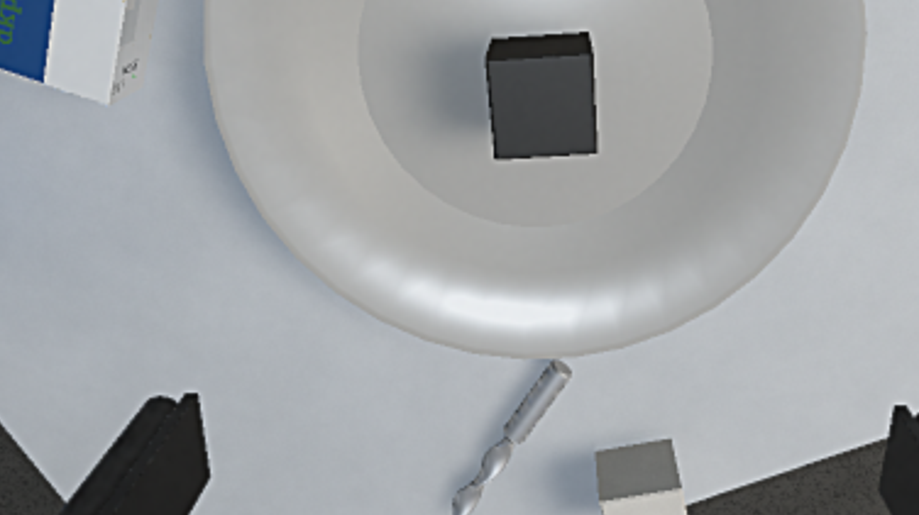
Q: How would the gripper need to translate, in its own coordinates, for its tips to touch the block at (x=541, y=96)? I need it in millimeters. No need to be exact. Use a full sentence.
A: For the tool tip to get to the block at (x=541, y=96), move it 3 millimeters to the left, 3 millimeters up and 178 millimeters forward.
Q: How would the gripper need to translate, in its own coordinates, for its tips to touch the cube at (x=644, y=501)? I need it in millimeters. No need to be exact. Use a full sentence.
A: For the tool tip to get to the cube at (x=644, y=501), move it 39 millimeters to the right, 166 millimeters down and 187 millimeters forward.
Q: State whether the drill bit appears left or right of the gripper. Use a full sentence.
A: From the hand's current position, the drill bit is to the left.
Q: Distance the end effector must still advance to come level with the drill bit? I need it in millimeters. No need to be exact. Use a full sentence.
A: Projected onto the approach axis, the distance from the fingertips to the drill bit comes to 210 millimeters.
